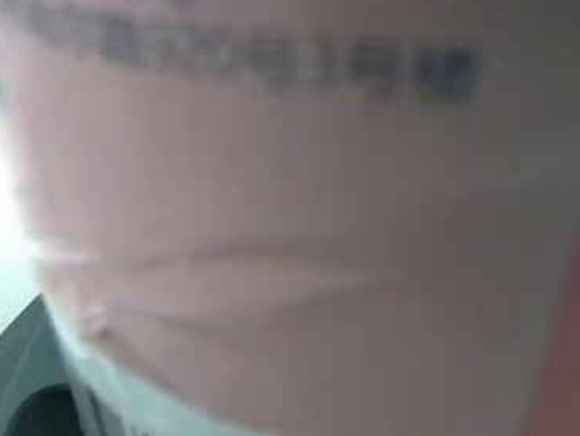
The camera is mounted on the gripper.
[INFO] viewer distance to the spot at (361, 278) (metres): 0.067
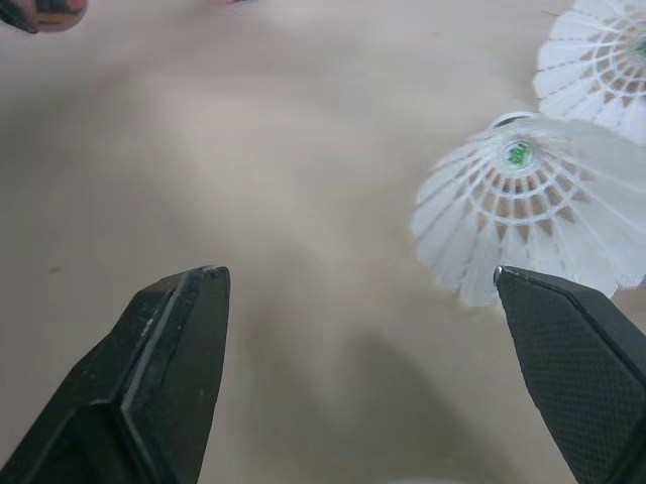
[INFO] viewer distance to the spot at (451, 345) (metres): 0.117
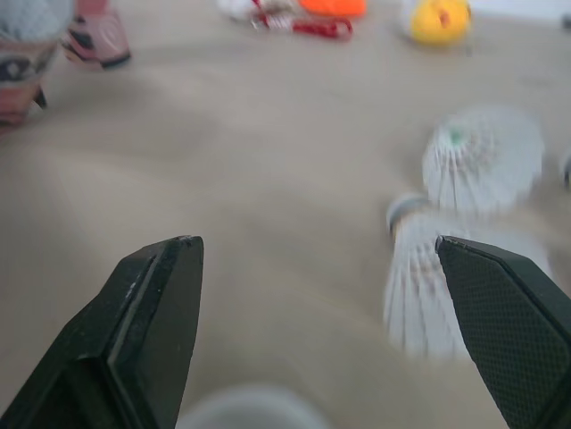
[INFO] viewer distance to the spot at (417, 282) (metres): 0.167
